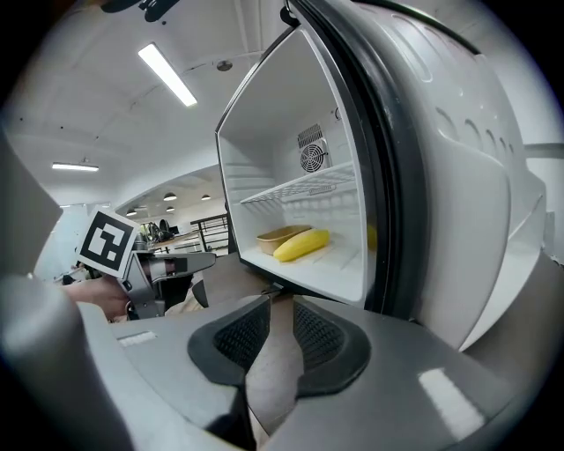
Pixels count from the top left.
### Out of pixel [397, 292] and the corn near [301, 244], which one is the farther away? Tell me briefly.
the corn near [301, 244]

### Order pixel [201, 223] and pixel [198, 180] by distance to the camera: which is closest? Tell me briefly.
Pretty sure it's pixel [201, 223].

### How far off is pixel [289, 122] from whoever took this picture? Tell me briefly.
It's about 361 millimeters away.

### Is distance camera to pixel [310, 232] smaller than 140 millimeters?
no

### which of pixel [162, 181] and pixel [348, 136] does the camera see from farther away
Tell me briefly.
Pixel [162, 181] is the farther one.

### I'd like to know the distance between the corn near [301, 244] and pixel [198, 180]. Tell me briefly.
~4537 millimeters

